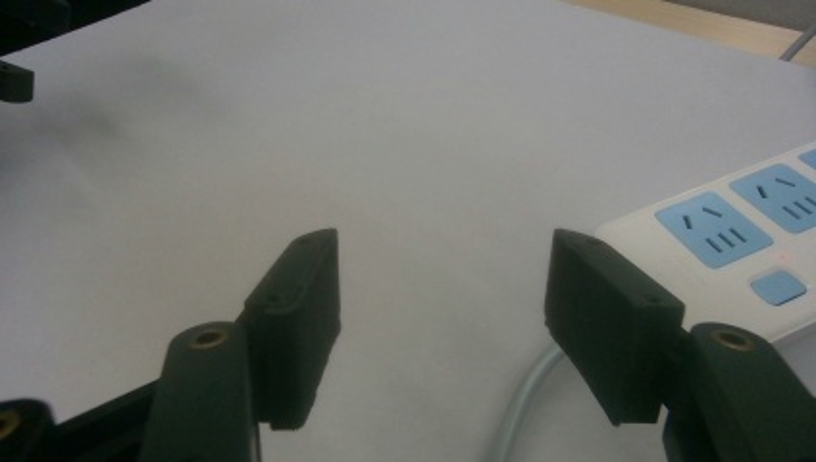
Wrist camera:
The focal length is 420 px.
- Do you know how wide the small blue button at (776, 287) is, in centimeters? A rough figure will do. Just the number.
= 1
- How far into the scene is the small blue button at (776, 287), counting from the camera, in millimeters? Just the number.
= 160
